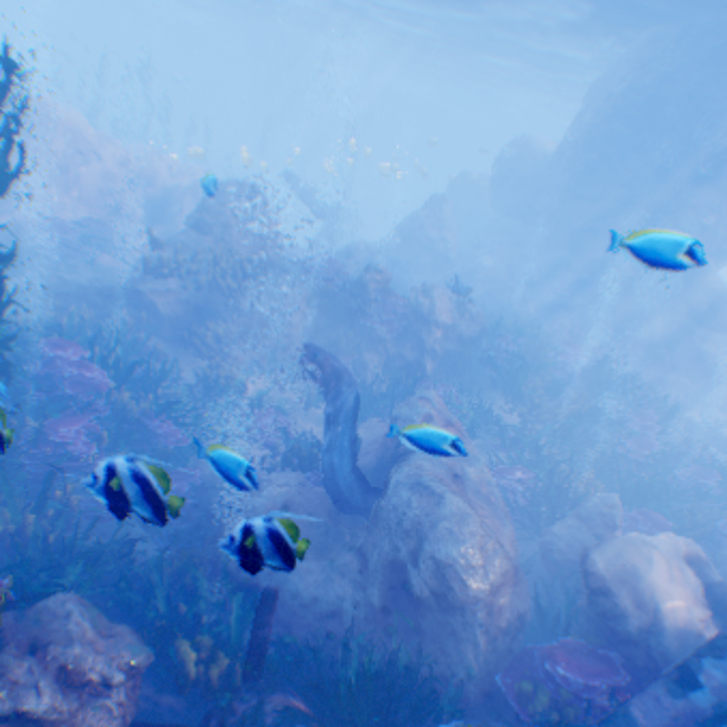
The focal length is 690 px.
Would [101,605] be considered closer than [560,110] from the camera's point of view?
Yes

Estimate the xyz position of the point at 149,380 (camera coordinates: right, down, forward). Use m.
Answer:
(-4.56, 0.49, 14.91)

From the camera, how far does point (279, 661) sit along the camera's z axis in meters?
8.22

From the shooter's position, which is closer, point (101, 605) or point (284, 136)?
point (101, 605)

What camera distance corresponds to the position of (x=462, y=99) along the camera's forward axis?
7138cm

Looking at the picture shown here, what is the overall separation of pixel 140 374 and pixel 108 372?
1.42m

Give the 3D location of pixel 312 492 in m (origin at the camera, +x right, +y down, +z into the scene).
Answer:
(-0.90, 2.33, 11.91)

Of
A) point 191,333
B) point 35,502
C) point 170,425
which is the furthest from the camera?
point 191,333

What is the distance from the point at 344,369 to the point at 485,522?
144 inches

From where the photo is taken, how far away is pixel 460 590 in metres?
8.88

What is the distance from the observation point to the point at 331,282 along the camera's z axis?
57.9 feet

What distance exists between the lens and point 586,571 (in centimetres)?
935

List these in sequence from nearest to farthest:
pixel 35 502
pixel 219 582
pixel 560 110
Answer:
pixel 219 582, pixel 35 502, pixel 560 110

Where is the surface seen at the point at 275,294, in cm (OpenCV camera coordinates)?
(-216, -153, 1764)

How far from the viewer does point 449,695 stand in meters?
7.98

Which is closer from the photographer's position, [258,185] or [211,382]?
[211,382]

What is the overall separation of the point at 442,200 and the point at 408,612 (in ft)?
79.7

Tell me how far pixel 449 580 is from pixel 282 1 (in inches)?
1722

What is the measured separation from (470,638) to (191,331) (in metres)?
11.1

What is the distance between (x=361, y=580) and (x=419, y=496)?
1.49 metres

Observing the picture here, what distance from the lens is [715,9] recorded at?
24.1 metres

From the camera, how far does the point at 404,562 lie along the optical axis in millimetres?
9312

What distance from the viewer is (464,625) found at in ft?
29.1
